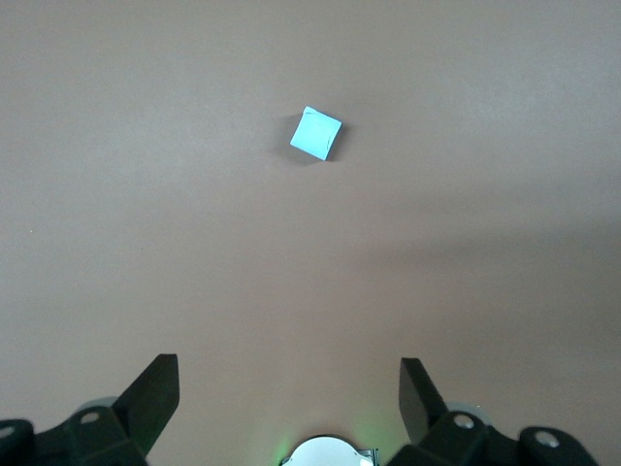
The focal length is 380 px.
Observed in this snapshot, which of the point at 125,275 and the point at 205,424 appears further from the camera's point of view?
the point at 205,424

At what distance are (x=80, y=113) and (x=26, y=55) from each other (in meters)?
0.116

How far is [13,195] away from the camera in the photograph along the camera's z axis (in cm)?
65.0

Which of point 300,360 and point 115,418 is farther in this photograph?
point 300,360

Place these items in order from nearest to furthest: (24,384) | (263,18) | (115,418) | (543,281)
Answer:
(115,418), (263,18), (543,281), (24,384)

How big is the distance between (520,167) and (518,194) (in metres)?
0.046

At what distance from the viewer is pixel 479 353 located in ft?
2.293

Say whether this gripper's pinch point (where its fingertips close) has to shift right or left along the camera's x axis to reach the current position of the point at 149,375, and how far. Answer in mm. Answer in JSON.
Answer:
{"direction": "left", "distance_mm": 47}

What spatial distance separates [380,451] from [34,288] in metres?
0.727

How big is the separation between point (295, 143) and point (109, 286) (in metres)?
0.430

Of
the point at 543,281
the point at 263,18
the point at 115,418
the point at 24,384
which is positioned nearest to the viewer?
the point at 115,418

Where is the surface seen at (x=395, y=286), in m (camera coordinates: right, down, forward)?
(0.147, 0.089, 0.676)

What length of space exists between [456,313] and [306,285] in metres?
0.279

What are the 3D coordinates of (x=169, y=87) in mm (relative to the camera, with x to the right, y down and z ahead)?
(-237, -245, 614)

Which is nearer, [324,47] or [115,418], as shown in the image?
[115,418]

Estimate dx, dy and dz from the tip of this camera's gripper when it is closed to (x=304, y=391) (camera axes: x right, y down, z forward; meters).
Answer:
(-0.008, 0.233, 0.553)

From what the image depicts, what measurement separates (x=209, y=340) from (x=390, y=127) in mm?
499

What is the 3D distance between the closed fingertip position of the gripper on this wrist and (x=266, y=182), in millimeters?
508

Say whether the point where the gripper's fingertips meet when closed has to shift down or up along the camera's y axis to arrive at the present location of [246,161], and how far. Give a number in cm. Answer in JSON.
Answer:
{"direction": "up", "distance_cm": 19.0}

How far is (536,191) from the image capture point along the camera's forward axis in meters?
0.641

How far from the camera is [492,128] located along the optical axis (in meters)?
0.622

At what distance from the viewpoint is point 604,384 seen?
2.324 feet

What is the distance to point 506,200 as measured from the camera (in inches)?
25.39

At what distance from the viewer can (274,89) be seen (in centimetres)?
61.3

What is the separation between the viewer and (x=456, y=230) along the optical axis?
656mm

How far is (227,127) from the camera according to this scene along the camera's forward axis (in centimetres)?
62.5

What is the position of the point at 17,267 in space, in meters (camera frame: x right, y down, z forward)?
(-0.535, 0.055, 0.675)
